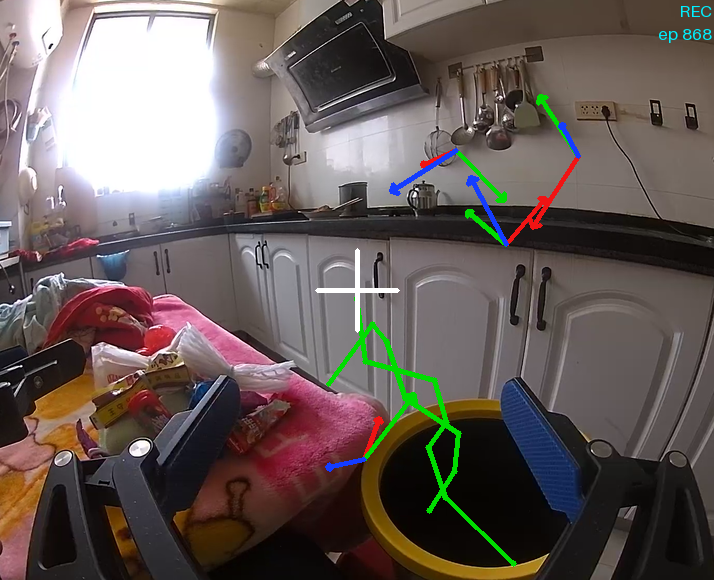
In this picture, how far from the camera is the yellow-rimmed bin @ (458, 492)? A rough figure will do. 40 centimetres.
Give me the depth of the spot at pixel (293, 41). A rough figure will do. 131 centimetres.
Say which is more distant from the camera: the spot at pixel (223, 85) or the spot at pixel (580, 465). The spot at pixel (223, 85).
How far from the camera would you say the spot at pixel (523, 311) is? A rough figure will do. 60 centimetres.
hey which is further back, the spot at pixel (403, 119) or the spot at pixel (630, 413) The spot at pixel (403, 119).
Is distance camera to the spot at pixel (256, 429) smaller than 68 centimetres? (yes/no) Yes.
